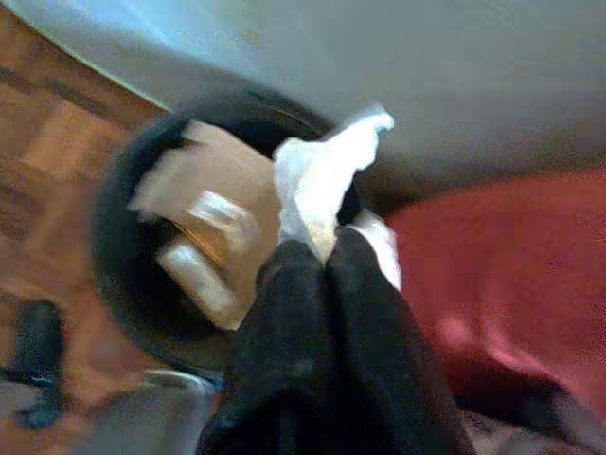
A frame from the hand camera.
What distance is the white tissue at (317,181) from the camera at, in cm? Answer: 9.3 cm
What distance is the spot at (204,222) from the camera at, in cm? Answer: 48.9 cm
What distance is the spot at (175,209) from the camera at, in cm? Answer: 48.5 cm
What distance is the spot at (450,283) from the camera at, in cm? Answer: 24.4 cm
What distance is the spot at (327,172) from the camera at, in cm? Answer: 9.6 cm
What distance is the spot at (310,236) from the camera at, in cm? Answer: 8.3 cm
